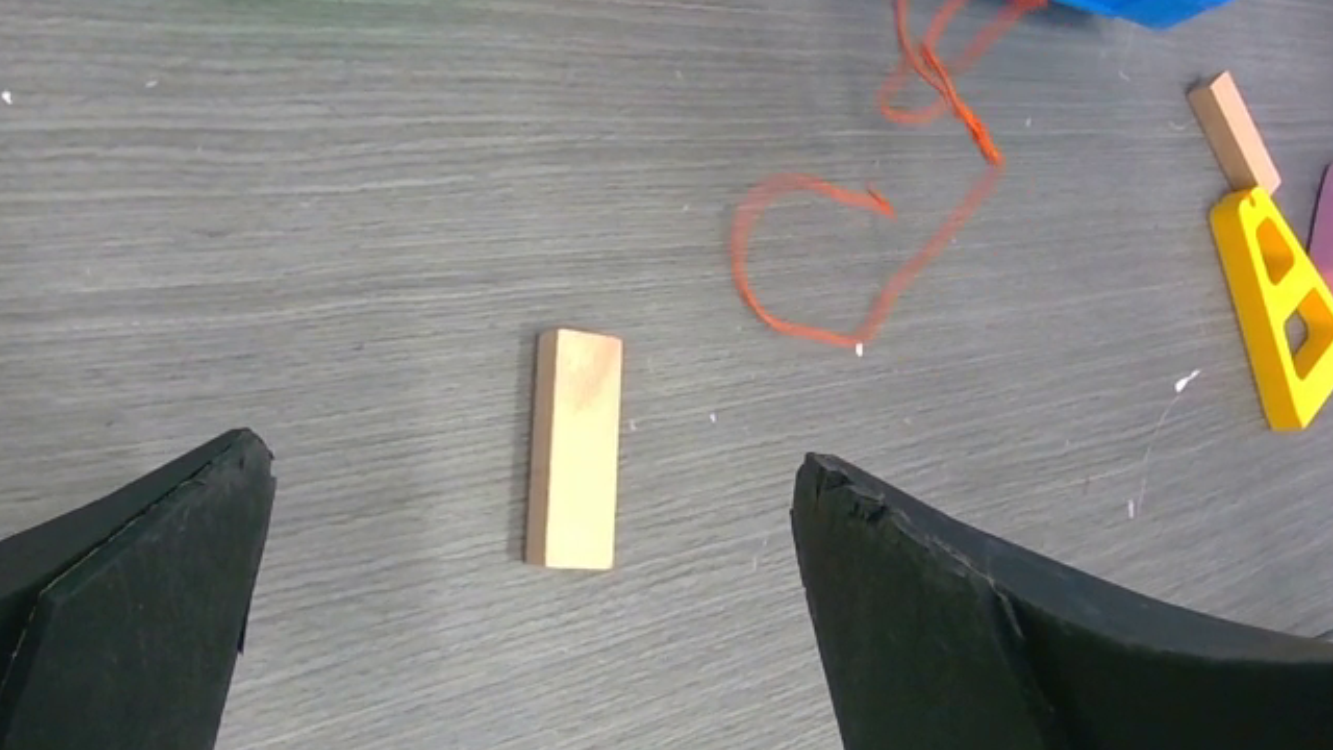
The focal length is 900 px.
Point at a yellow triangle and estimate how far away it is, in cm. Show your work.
Location: (1273, 278)
Opposite edges: (1259, 190), (1320, 405)
Size in the image = √((1320 − 1259)² + (405 − 190)²) = 223 px
Actual size ≈ 12.6 cm
Distance from the camera = focal length × actual size / size in the image = 900 × 12.6 / 223 = 50.9 cm
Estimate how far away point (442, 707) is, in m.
0.27
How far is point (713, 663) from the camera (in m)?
0.31
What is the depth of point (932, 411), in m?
0.38
